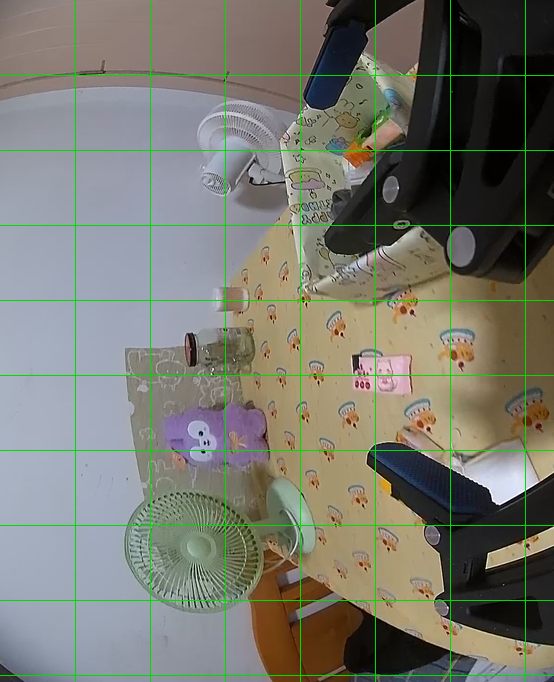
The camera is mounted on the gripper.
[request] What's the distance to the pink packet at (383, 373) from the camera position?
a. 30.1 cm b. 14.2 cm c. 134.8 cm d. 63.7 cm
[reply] a
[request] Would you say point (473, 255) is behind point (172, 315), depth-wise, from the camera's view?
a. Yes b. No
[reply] b
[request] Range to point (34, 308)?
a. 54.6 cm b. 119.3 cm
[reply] a
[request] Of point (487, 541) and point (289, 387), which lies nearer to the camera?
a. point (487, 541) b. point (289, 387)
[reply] a
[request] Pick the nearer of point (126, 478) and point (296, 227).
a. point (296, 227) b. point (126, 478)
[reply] a
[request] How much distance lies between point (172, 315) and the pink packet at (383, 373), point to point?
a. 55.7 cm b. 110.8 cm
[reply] a
